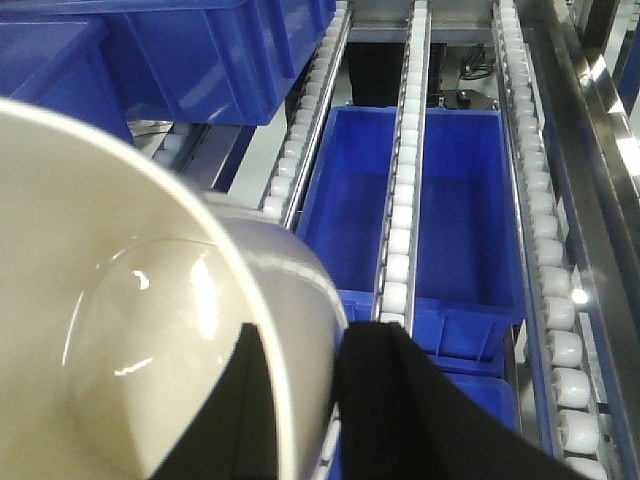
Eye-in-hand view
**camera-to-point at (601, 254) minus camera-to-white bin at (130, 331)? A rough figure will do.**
roughly 337 mm

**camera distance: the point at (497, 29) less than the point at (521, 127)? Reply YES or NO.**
NO

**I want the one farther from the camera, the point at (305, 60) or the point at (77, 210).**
the point at (305, 60)

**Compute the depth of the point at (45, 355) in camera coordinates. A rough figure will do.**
roughly 164 mm

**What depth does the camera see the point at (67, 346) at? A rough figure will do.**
roughly 170 mm

